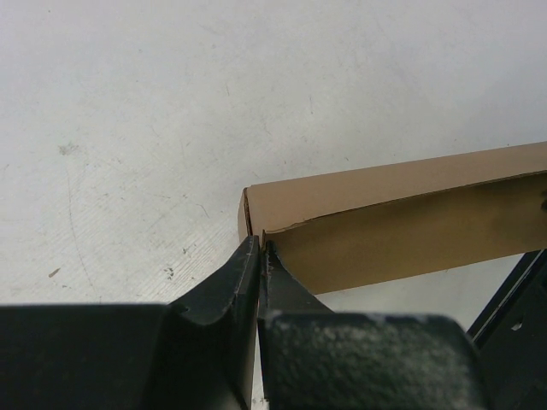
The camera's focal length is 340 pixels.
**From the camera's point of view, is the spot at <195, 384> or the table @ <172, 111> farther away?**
table @ <172, 111>

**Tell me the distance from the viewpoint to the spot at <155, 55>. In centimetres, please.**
38.9

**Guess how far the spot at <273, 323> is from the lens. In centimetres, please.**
3.3

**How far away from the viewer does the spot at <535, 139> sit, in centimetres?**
41.6

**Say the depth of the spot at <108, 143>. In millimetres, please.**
360

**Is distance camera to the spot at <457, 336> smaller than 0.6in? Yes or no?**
No.

